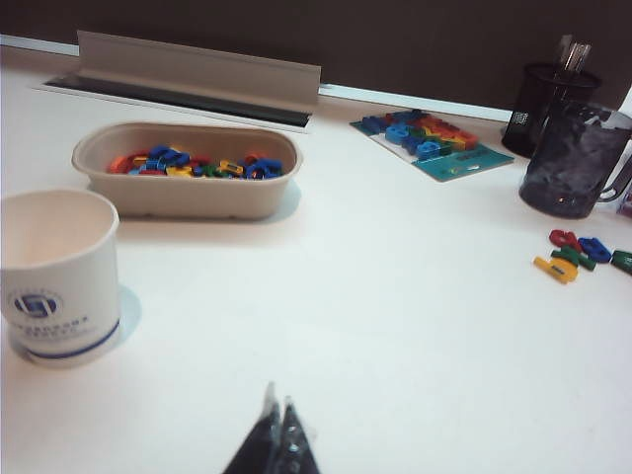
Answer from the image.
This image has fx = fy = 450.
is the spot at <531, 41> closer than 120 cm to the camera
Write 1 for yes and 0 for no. 1
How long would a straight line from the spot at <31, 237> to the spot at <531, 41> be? 61.7 cm
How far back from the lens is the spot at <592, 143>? 41.2 cm
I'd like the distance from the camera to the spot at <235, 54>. 63.9 cm
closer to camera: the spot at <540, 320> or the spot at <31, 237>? The spot at <31, 237>
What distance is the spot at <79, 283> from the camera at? 22.5 cm
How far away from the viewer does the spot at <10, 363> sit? 25.8 cm
